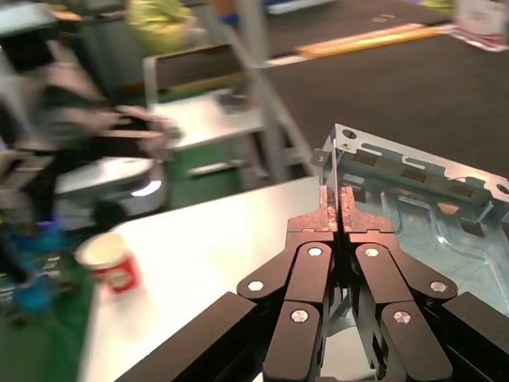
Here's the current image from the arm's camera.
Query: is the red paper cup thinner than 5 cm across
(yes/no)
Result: No.
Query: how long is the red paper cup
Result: 12.5 cm.
